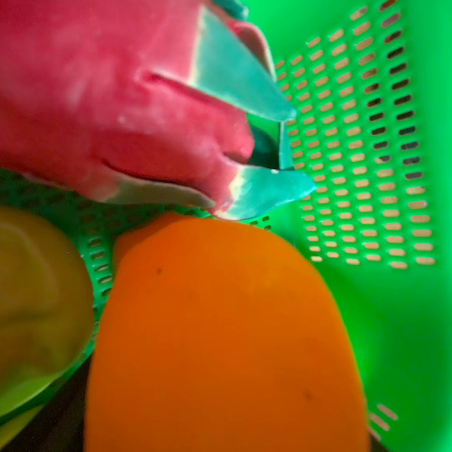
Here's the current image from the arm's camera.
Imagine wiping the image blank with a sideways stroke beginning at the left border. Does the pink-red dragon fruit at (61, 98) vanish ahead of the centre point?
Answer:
yes
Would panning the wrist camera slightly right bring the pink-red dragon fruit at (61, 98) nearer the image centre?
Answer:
no
